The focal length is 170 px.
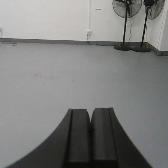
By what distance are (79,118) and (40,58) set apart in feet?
10.006

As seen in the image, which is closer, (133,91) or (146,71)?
(133,91)

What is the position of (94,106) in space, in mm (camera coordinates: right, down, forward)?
(99, 219, 1696)

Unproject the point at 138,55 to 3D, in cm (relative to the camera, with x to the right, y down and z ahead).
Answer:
(104.6, -56.1, 332.8)

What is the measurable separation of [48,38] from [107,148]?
13.608 feet

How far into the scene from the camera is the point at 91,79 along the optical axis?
2285 mm

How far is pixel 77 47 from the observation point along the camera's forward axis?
3.791 m

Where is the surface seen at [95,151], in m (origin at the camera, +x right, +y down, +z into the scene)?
(0.006, 0.037, 0.098)

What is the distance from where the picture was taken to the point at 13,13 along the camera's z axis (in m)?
3.825

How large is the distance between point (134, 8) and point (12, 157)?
136.77 inches

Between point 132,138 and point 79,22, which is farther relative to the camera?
point 79,22

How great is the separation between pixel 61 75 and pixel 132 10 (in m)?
2.262

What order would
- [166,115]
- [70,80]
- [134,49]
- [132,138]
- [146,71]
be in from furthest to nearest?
[134,49] → [146,71] → [70,80] → [166,115] → [132,138]

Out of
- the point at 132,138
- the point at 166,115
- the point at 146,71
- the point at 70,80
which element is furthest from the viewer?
the point at 146,71

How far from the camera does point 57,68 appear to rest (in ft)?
8.629

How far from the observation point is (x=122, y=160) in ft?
0.291

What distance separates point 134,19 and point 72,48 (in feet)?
4.839

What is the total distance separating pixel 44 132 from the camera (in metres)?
1.402

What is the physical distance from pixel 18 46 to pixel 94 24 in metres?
1.697

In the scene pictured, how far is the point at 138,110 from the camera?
5.504 ft

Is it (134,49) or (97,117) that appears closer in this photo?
(97,117)

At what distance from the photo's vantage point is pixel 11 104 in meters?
1.751

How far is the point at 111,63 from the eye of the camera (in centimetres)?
286.3
